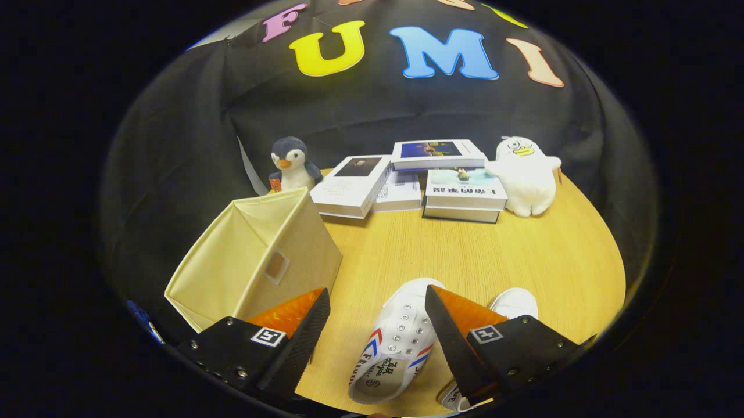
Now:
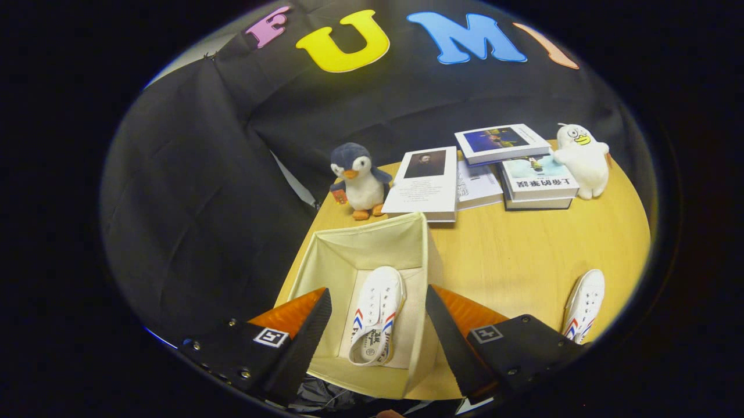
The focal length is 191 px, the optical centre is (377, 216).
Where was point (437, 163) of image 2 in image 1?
[368, 167]
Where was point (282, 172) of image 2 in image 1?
[243, 160]
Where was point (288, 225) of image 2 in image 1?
hidden
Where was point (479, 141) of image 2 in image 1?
[412, 150]
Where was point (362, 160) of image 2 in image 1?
[296, 152]
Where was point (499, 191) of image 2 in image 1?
[417, 197]
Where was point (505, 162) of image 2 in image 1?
[431, 171]
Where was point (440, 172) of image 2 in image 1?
[366, 174]
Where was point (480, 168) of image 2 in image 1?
[409, 176]
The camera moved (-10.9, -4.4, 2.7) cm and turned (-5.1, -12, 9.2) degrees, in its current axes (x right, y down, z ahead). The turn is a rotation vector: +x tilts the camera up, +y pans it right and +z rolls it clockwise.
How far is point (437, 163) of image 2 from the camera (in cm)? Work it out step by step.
Match in image 1: (368, 167)
Lens distortion: too large to triangulate
Estimated depth ≈ 47.8 cm
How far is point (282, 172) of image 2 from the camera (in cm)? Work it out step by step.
Match in image 1: (243, 160)
Lens distortion: too large to triangulate
Estimated depth ≈ 94.8 cm
